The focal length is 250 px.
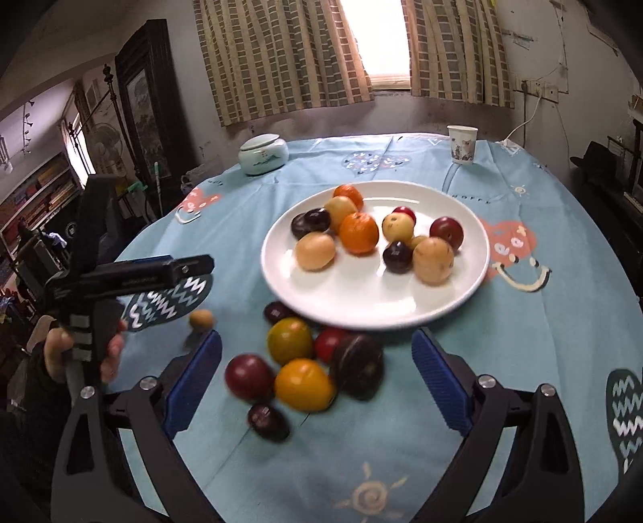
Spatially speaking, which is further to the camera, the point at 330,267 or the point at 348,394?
the point at 330,267

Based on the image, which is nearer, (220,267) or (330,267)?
(330,267)

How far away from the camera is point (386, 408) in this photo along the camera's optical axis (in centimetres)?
15.3

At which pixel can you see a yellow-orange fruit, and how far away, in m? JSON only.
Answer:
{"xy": [304, 384], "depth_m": 0.151}

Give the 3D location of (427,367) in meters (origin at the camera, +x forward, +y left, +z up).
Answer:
(0.095, -0.048, -0.046)

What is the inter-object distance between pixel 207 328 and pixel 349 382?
161 millimetres

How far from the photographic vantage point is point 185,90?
1.194m

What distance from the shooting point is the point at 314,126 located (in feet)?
3.844

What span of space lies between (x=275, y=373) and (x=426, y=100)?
47.64 inches

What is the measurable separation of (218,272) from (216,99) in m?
1.334

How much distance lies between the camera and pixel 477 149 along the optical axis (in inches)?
19.53

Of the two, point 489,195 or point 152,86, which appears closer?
point 489,195

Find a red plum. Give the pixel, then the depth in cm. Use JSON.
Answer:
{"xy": [249, 376], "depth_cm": 16.4}

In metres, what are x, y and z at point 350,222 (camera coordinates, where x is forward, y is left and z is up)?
(0.268, -0.035, 0.045)

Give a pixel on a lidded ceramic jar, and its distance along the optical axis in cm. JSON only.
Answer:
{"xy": [263, 155], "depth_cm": 56.4}

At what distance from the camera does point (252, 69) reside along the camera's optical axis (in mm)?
975

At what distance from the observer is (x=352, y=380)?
0.151m

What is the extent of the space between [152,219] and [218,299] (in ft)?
6.616

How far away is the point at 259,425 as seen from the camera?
138 mm

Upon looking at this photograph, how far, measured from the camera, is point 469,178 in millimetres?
391

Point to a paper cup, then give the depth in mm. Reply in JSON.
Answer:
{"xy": [462, 144], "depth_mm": 424}
